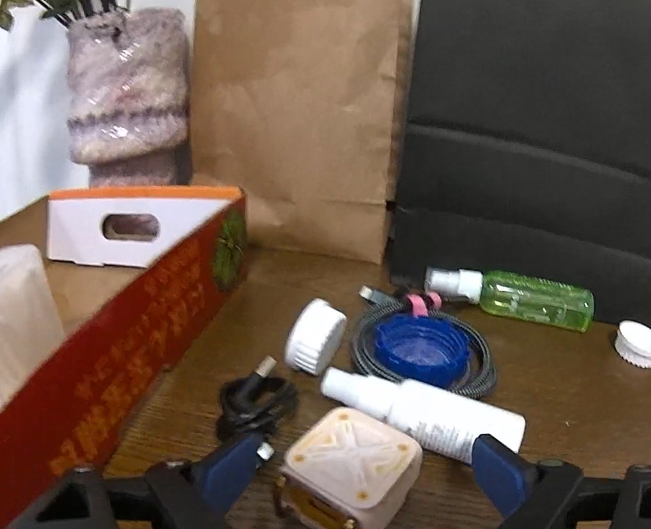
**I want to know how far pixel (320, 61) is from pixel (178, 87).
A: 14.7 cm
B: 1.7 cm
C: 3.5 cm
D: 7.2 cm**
A: 14.7 cm

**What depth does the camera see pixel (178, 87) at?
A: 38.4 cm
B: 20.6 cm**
A: 38.4 cm

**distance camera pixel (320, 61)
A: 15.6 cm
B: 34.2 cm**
B: 34.2 cm

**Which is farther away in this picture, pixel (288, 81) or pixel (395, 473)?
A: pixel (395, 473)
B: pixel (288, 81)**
B: pixel (288, 81)

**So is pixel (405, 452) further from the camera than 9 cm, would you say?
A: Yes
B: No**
A: Yes

